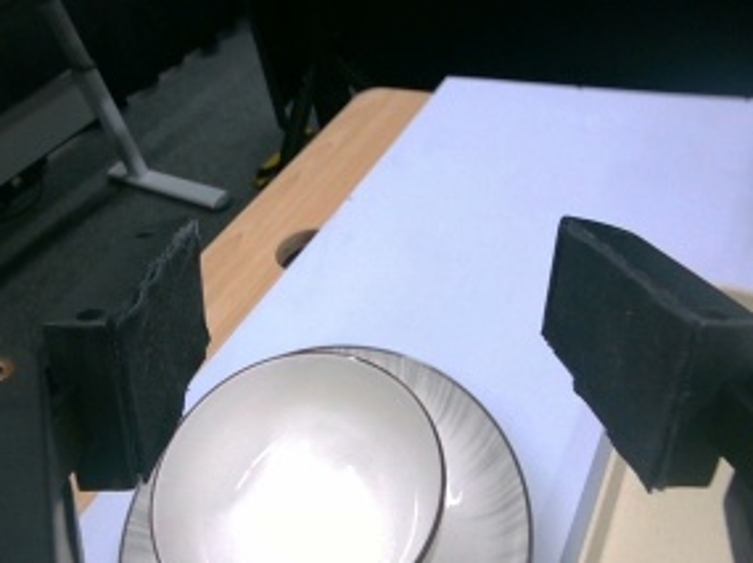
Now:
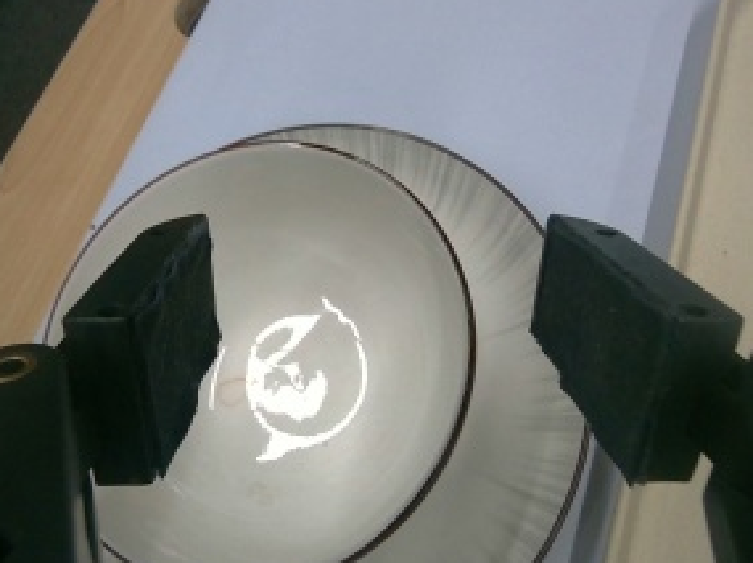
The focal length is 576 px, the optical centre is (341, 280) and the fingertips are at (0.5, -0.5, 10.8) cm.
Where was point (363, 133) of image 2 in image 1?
[396, 359]
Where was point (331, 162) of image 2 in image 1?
[367, 371]
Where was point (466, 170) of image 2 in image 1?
[463, 396]
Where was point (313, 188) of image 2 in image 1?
[355, 388]
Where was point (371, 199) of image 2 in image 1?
[391, 402]
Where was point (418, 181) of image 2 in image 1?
[430, 399]
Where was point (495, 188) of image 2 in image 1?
[481, 412]
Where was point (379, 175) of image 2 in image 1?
[399, 385]
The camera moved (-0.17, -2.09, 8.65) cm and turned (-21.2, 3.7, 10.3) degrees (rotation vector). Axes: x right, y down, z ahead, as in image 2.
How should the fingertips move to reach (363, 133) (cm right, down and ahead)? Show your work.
Same point in image 1: (396, 359)
Lens distortion: small
Corrected for the turn = (396, 359) rotated by (21.2, -3.7, -10.3) degrees = (353, 136)
Parallax in x = 353 - 363 = -10 px
Pixels from centre = 353 - 341 = 12 px
Depth = (focal length * move right - pixels from centre * move ahead) / parallax = (576 * (-0.17) - 12 * 8.65) / (-10) = (-97.92 - 103.8) / (-10) = -201.72 / (-10) = 20.2 cm
Right of the camera = (x - centre x) * depth / focal length = (363 - 341) * 20.2 / 576 = 0.8 cm
Down from the camera = (y - centre y) * depth / focal length = (133 - 280) * 20.2 / 576 = -5.2 cm
Offset = (right, down, depth) - fingertips = (0.8, -5.2, 20.2) - (0.5, -0.5, 10.8) = (0.3, -4.7, 9.4) cm
Would the fingertips close on that exact spot? no
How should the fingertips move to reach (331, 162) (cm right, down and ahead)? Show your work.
Same point in image 1: (367, 371)
Lens distortion: small
Corrected for the turn = (367, 371) rotated by (21.2, -3.7, -10.3) degrees = (326, 154)
Parallax in y = 154 - 162 = -8 px, too small to triangulate
Depth by eye: about 16.0 cm
Right of the camera = (x - centre x) * depth / focal length = (331 - 341) * 16.0 / 576 = -0.3 cm
Down from the camera = (y - centre y) * depth / focal length = (162 - 280) * 16.0 / 576 = -3.3 cm
Offset = (right, down, depth) - fingertips = (-0.3, -3.3, 16.0) - (0.5, -0.5, 10.8) = (-0.8, -2.8, 5.2) cm
Would the fingertips close on that exact spot? no
